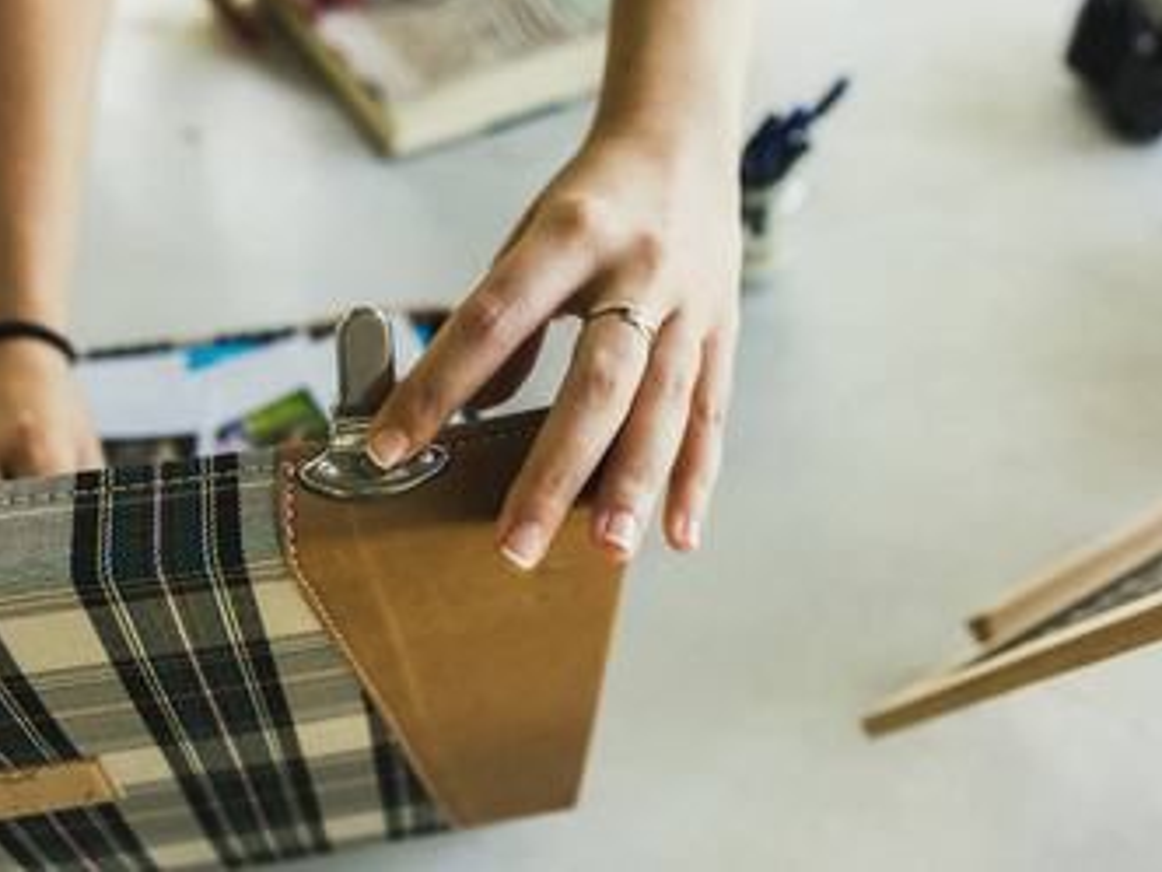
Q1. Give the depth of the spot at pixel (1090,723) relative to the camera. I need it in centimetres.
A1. 61.7 cm

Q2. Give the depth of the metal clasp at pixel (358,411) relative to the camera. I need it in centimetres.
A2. 47.5 cm

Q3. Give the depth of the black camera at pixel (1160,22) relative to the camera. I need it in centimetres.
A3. 80.3 cm

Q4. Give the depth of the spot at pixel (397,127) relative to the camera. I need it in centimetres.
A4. 83.1 cm

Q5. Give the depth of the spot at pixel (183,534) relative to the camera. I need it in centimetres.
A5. 43.2 cm

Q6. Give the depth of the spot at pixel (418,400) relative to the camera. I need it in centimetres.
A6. 46.9 cm

